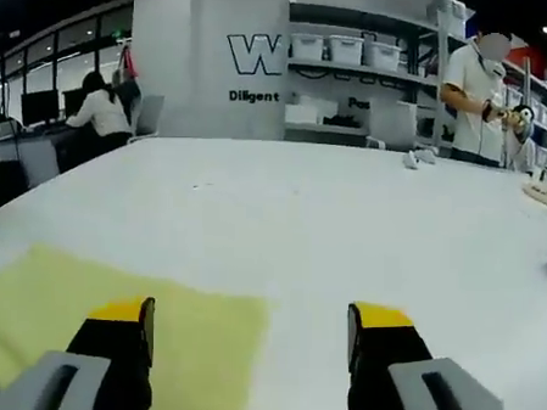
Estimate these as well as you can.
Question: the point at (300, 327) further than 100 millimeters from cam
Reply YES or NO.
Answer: YES

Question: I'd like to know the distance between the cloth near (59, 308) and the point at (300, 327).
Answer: Around 265 millimeters, point to point.

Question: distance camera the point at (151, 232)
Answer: 370 millimeters or so.

